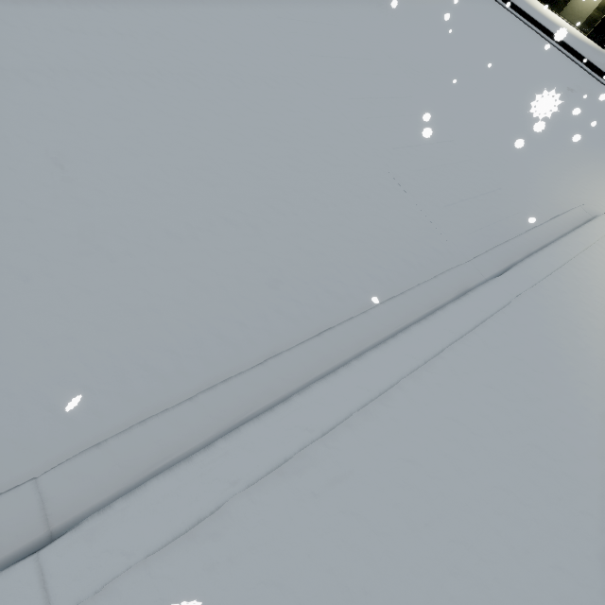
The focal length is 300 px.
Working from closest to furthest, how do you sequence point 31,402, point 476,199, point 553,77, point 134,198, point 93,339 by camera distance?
1. point 31,402
2. point 93,339
3. point 134,198
4. point 476,199
5. point 553,77

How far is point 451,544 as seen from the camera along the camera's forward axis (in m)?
2.26

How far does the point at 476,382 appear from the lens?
304 centimetres

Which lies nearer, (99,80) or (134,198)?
(134,198)

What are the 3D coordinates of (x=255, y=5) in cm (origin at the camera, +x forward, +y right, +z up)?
(645, -100, 634)

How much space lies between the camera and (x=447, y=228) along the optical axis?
4633 mm

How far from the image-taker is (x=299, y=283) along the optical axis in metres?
3.31

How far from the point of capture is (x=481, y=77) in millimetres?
8734

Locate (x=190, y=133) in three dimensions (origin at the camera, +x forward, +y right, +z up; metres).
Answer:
(3.92, -1.45, 2.19)

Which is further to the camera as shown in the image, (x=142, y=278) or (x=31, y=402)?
(x=142, y=278)

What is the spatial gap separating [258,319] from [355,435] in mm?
1351

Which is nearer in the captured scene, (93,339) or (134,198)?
(93,339)

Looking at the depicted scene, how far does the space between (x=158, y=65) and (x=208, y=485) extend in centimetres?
545

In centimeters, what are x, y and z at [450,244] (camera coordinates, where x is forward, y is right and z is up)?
(446, 218, 86)

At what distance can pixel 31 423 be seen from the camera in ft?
6.79

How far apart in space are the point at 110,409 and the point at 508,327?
4112mm

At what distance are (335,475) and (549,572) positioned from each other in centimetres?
190

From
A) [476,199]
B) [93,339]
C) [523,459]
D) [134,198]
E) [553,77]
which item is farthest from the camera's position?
[553,77]

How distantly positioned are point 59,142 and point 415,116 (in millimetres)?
6077

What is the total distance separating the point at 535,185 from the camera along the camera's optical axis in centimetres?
634

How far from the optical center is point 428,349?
3.01 metres

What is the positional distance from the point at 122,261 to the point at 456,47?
1187 cm

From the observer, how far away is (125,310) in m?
2.62
